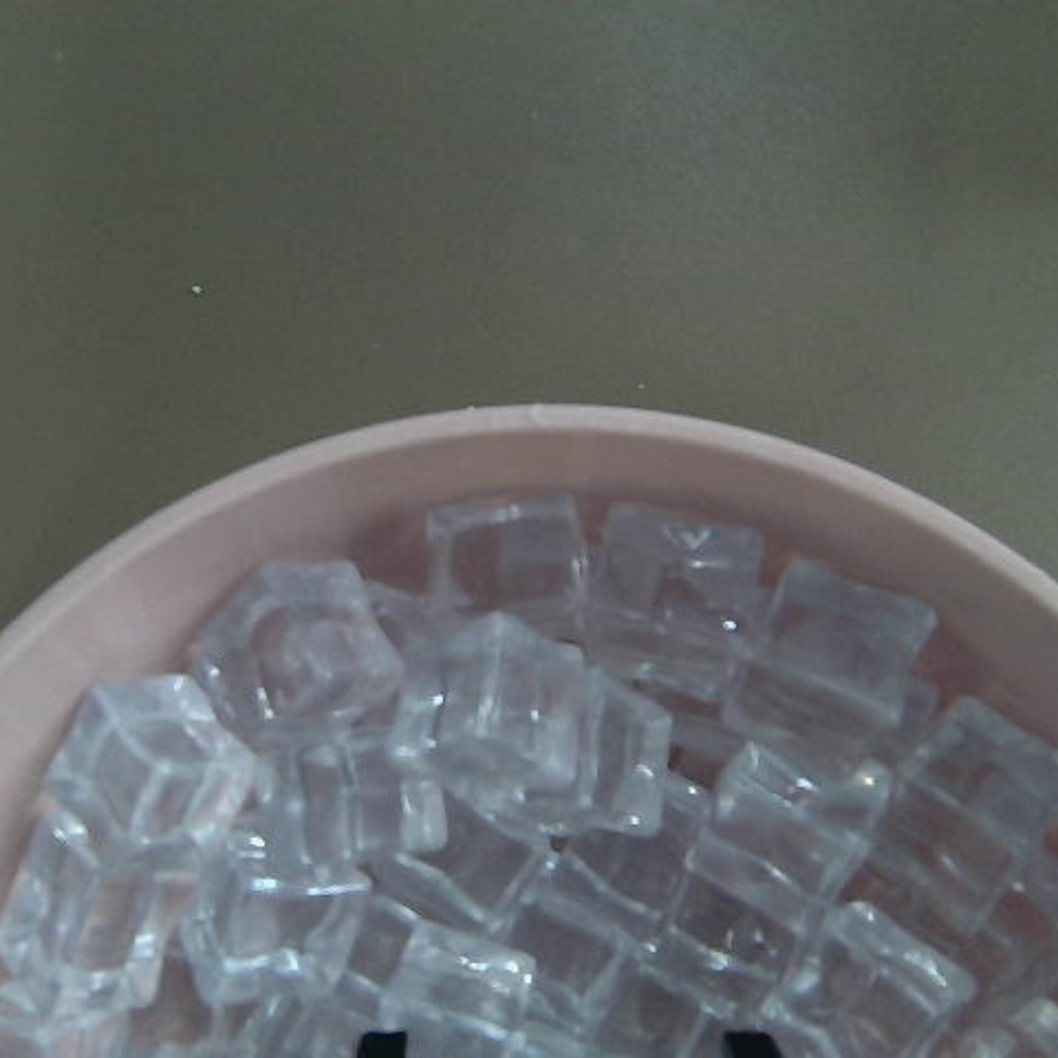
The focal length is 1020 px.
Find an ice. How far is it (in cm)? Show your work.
Position in the image: (294, 660)
Edges: (252, 575), (332, 735)
Size in the image = sqrt((332 - 252)**2 + (735 - 575)**2) = 179 px
Real size ~ 2.8 cm
Distance = focal length * real size / size in the image = 1020 * 2.8 / 179 = 16.0 cm
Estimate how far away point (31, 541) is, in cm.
23.6
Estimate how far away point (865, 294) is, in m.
0.236
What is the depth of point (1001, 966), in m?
0.160
